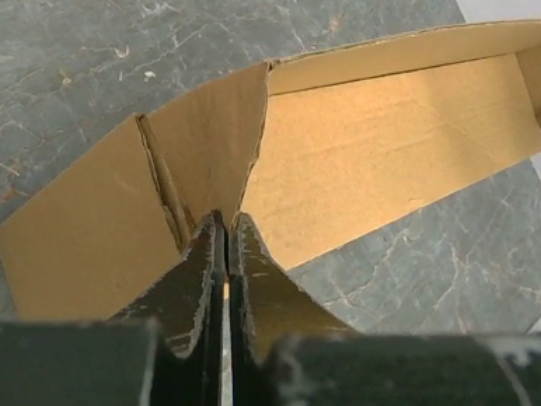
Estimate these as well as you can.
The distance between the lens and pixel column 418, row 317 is 0.50 meters.
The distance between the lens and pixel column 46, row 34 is 0.34 meters.
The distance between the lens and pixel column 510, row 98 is 0.31 meters.
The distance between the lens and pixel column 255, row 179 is 0.19 meters.
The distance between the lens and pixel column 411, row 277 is 0.51 meters.
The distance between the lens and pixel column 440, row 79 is 0.27 meters.
